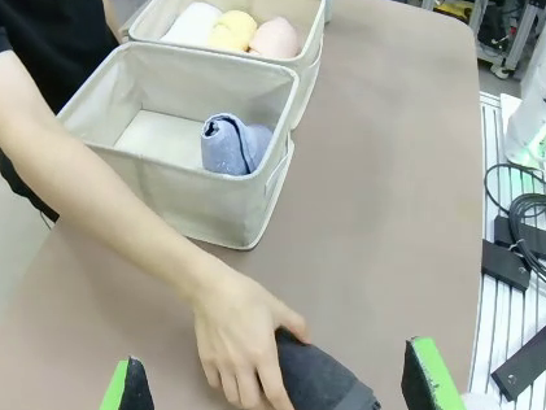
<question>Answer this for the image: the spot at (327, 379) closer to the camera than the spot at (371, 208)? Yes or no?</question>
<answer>Yes</answer>
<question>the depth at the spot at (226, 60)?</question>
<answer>64.5 cm</answer>
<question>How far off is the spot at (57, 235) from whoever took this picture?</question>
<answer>60.7 cm</answer>
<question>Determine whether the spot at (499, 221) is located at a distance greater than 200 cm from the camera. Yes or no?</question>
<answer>No</answer>
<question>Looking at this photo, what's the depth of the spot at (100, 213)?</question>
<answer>44.8 cm</answer>
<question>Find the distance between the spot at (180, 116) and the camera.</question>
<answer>75.2 cm</answer>
